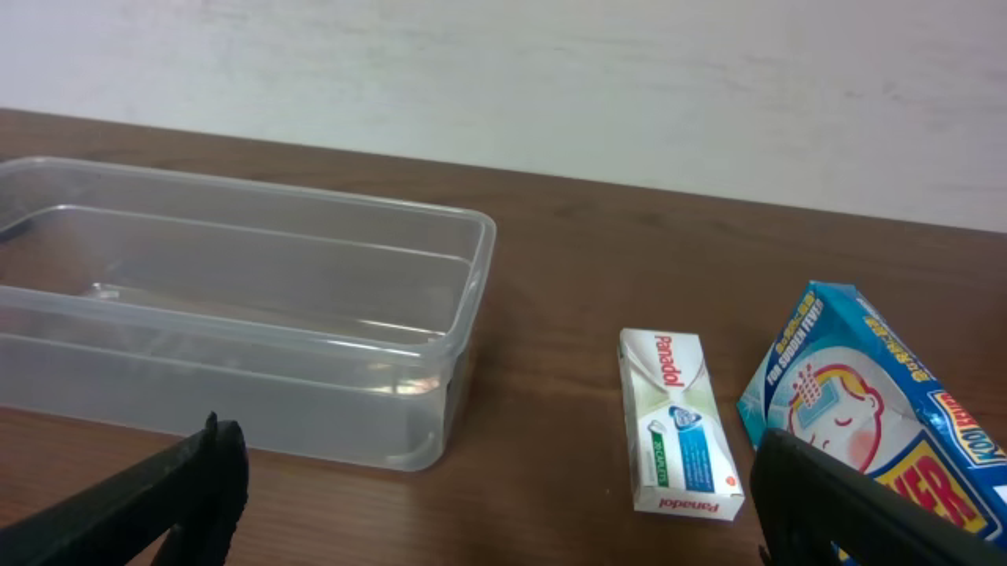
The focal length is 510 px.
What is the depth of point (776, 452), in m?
0.088
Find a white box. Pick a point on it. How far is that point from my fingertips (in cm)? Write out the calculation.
Where the fingertips would meet: at (497, 468), depth ~ 9.5 cm
White box: at (686, 485), depth ~ 25.3 cm
Ahead = object depth - fingertip depth = 25.3 - 9.5 = 15.8 cm
Right of the fingertips ~ 9.4 cm
Down from the fingertips ~ 6.7 cm
Total distance = sqrt(ahead**2 + right**2 + down**2) = sqrt(15.8**2 + 9.4**2 + 6.7**2) = 19.6 cm
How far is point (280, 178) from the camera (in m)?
0.546
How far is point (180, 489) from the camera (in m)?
0.076
